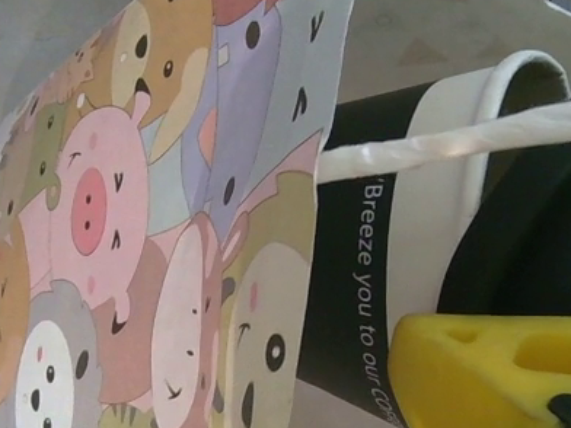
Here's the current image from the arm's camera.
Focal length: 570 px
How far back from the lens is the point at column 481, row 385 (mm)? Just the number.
79
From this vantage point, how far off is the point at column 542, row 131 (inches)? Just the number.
3.6
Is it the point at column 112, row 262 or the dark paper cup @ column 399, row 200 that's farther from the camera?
point at column 112, row 262
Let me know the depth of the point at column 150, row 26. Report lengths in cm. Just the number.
15.8
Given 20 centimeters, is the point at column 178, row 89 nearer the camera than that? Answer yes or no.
yes
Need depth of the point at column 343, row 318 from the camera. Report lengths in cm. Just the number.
11.8
